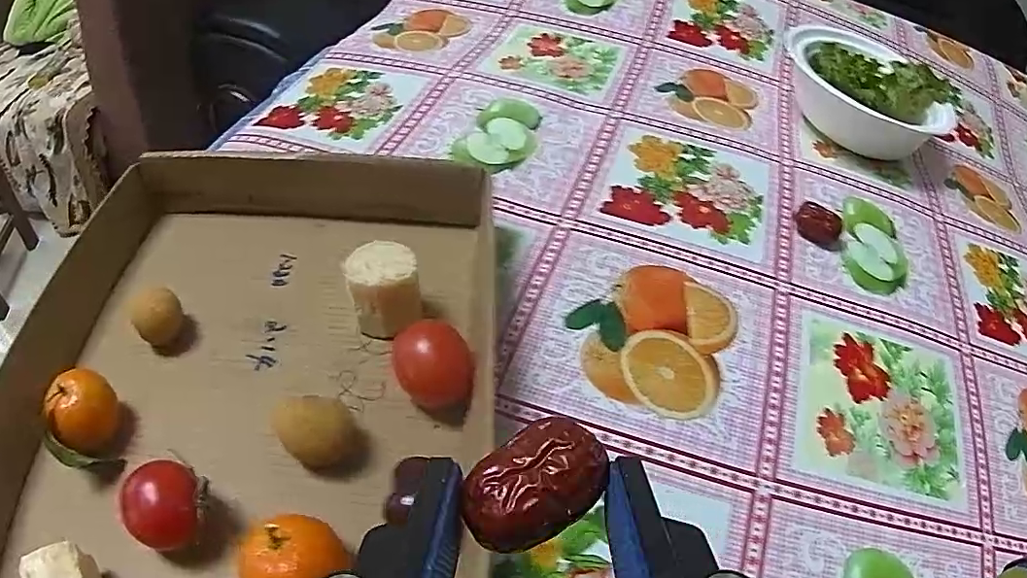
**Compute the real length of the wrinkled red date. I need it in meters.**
0.031

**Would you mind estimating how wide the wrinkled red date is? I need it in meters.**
0.021

